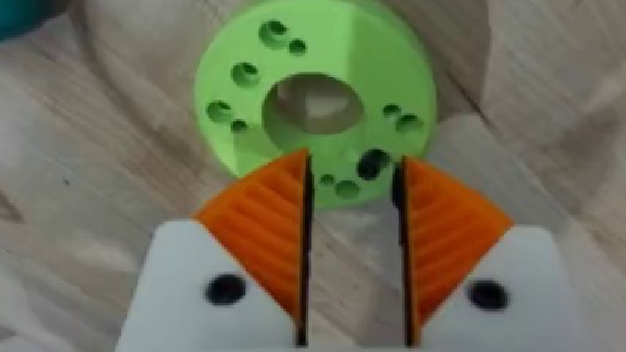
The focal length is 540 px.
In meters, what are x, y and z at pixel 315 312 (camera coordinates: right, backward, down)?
(0.002, -0.290, 0.073)

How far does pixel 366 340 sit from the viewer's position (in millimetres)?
299

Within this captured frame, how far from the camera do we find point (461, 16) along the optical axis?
0.184m

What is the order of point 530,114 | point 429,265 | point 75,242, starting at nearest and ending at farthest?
1. point 429,265
2. point 530,114
3. point 75,242

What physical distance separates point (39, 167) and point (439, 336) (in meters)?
0.211

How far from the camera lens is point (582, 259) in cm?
24.5

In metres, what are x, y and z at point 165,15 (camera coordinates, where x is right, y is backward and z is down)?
(-0.054, -0.198, -0.059)

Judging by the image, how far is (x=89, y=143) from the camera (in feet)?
0.784

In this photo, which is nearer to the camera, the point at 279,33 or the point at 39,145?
the point at 279,33

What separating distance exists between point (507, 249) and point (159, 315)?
0.251 feet

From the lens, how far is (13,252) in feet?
0.948

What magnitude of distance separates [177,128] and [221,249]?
114 mm

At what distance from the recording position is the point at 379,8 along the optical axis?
176mm

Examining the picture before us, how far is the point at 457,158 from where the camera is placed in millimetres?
220

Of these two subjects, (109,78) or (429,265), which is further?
(109,78)

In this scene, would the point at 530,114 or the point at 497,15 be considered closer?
the point at 497,15

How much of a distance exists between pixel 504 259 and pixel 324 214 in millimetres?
134

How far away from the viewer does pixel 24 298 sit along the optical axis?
1.023ft

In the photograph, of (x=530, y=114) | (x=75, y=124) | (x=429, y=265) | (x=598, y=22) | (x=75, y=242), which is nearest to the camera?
(x=429, y=265)

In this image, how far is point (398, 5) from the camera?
0.605ft

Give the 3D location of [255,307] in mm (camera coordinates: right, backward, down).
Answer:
(-12, -112, 27)

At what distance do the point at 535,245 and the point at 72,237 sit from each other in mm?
231

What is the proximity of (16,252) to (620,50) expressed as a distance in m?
0.294
